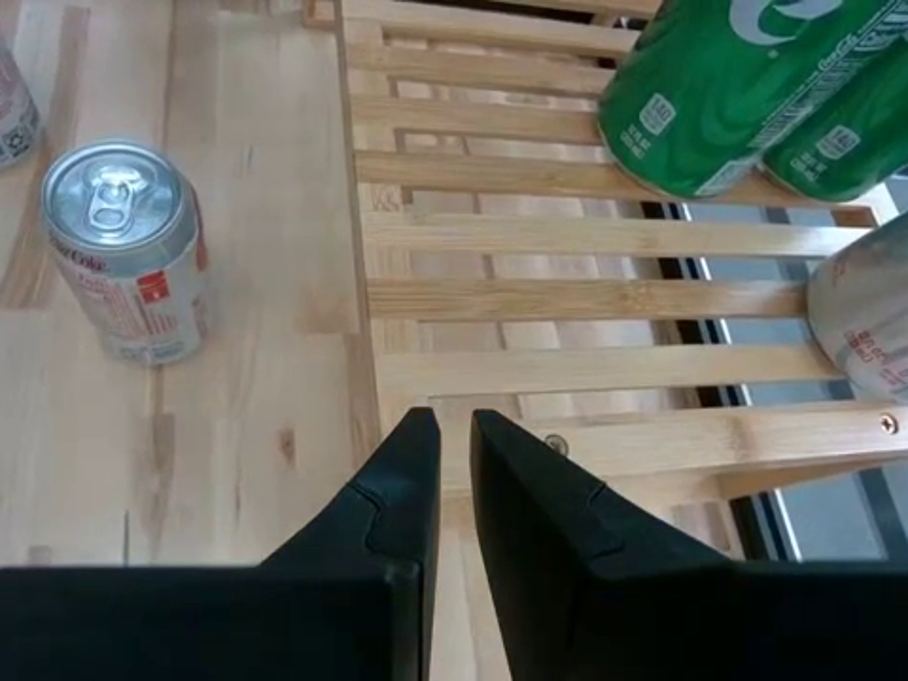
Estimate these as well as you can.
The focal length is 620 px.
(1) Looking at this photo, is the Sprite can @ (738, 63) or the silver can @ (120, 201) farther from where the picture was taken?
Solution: the silver can
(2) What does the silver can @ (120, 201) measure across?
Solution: 5.8 centimetres
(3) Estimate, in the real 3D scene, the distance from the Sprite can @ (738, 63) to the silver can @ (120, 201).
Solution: 22.9 centimetres
